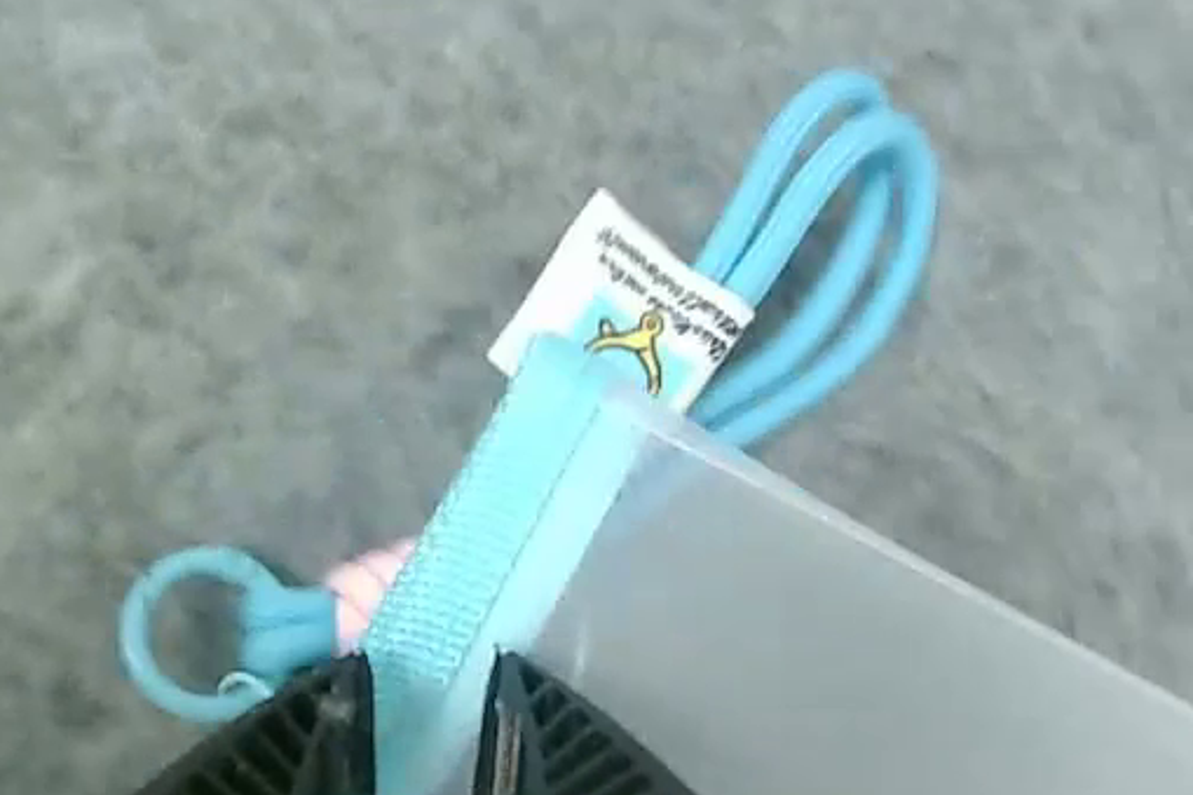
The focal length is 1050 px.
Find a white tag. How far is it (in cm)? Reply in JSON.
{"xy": [612, 291], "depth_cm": 15.7}
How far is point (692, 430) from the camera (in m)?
0.16
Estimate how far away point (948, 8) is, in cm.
19.0
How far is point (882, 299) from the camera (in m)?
0.17
